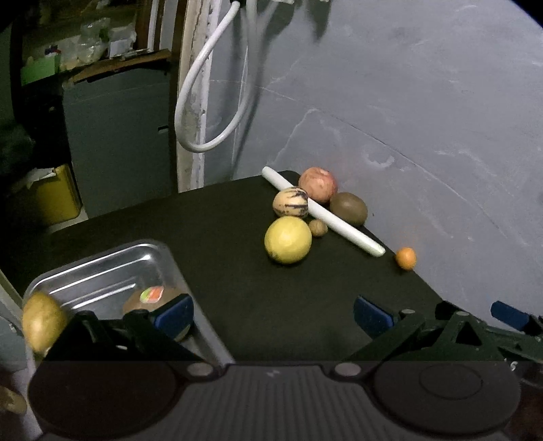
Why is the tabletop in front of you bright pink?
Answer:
The tabletop isn't bright pink; it is black or very dark grey.
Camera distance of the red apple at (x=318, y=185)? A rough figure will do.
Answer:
40 centimeters
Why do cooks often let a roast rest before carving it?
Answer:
Resting helps the meat keep more of its juices when it is cut.
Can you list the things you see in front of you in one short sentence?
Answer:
I see several round fruit-like items, a white stick, a plate holding two of the items, a white hose and my black gripper on or around a dark table.
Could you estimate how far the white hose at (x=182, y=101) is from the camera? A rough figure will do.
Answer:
39 centimeters
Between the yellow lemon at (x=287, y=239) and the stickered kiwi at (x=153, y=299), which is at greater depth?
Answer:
the yellow lemon
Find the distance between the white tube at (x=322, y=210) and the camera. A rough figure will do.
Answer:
38 centimeters
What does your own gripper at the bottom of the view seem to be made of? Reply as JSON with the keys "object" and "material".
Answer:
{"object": "gripper", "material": "plastic"}
